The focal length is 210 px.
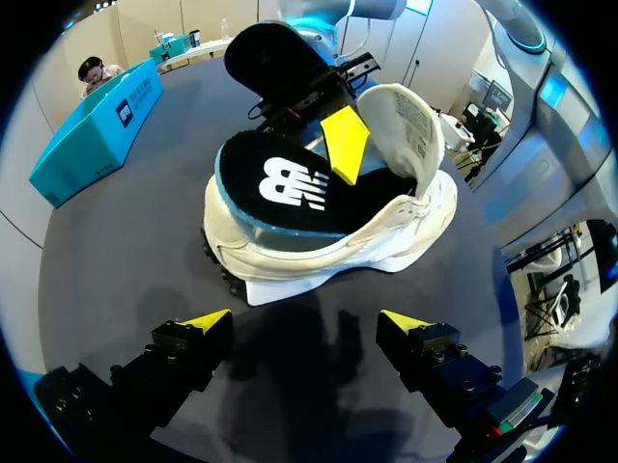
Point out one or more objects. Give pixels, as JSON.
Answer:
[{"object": "tongue", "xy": [410, 116]}]

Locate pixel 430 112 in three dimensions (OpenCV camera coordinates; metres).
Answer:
(0.066, -0.066, 0.079)

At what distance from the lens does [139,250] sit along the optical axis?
19.4 centimetres

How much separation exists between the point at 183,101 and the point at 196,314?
1.574 ft

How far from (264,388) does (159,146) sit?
404 millimetres

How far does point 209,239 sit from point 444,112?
9.906 ft

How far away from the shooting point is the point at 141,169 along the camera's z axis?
0.818ft

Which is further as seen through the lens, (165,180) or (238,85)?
(238,85)

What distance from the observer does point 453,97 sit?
1.620 meters

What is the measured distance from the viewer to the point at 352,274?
208mm

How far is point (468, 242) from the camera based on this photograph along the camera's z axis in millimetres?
241

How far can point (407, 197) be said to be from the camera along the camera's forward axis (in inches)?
4.46

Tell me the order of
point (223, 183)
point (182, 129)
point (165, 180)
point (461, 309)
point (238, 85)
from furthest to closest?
point (238, 85) > point (182, 129) > point (165, 180) > point (461, 309) > point (223, 183)

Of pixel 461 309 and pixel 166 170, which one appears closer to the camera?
pixel 461 309

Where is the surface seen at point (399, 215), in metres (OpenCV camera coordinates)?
(0.060, -0.013, 0.122)

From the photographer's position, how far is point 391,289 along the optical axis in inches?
8.02

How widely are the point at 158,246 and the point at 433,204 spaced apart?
1.004 ft

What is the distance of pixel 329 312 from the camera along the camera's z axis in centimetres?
19.0
